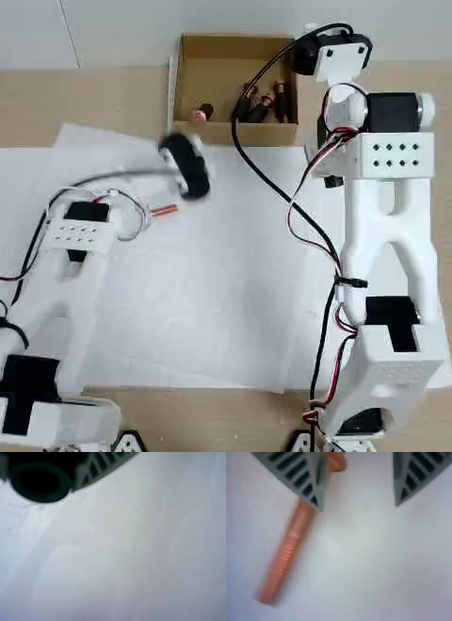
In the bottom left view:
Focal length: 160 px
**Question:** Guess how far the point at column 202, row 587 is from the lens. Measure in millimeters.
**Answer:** 266

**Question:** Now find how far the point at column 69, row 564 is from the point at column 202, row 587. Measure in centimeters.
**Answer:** 22.3

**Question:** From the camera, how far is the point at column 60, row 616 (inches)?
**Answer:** 10.2

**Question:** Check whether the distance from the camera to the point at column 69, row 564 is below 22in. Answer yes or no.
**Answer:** Yes.

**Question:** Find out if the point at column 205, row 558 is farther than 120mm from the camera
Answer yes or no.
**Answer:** Yes.

